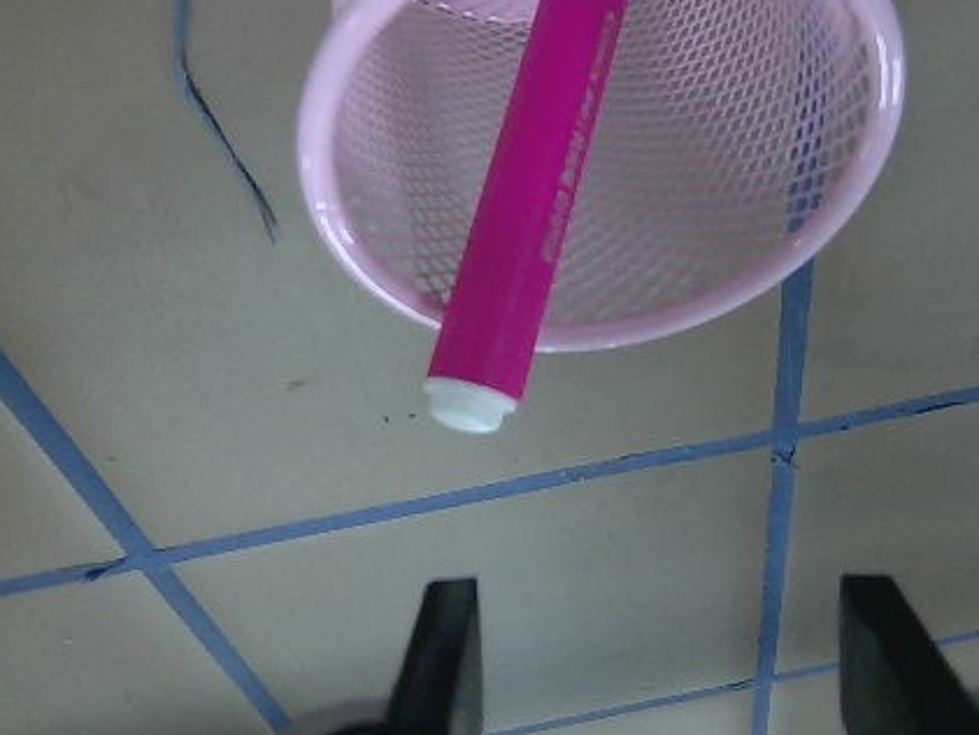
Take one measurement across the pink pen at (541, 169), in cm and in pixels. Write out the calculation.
Physical size: about 1.4 cm
Endpoints: (493, 156), (578, 180)
Apparent size = sqrt((578 - 493)^2 + (180 - 156)^2) = 88 px
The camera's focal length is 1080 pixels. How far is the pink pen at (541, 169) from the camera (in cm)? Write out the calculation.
Depth = focal length * physical size / apparent size = 1080 * 1.4 / 88 = 17.2 cm
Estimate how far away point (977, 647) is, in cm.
60.2
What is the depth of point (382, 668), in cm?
49.4
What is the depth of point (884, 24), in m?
0.150
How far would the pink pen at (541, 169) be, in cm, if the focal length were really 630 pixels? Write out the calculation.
Depth = focal length * physical size / apparent size = 630 * 1.4 / 88 = 10.0 cm
